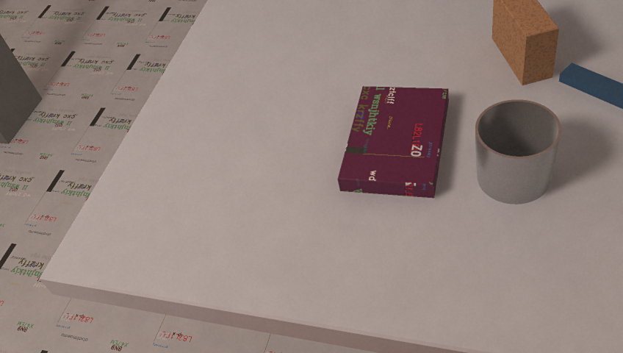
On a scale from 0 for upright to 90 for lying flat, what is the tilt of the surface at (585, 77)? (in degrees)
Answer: 90
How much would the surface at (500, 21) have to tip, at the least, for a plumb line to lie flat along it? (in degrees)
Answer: 0
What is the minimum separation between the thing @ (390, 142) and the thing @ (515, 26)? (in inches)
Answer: 2.7
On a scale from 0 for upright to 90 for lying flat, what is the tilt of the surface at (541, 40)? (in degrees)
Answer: 0
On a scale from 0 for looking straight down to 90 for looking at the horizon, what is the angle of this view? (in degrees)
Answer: 42
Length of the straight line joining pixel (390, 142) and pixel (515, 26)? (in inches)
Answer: 6.2
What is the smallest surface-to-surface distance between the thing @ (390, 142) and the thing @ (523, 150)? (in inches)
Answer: 1.2
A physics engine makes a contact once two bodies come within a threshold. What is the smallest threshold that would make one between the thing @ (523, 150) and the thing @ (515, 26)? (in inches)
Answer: 3.1
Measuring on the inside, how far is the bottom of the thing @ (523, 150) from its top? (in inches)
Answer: 2.2
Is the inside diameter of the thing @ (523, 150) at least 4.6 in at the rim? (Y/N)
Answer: N
